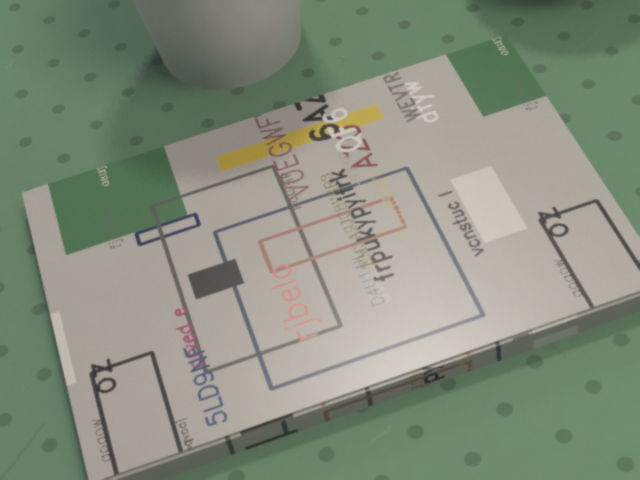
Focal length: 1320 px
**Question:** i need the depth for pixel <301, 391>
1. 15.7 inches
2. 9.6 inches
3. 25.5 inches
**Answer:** 1

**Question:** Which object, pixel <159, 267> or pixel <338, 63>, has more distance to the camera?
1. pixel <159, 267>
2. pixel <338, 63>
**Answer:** 2

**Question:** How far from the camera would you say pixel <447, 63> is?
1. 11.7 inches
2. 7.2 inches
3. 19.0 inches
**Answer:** 3

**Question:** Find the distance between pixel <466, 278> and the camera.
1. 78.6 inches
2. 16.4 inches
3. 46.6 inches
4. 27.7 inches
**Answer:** 2

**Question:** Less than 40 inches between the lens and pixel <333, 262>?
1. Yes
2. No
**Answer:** 1

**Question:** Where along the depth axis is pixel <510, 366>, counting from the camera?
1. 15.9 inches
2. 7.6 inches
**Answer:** 1

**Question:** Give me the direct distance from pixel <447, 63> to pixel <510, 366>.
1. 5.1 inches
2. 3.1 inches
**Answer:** 1

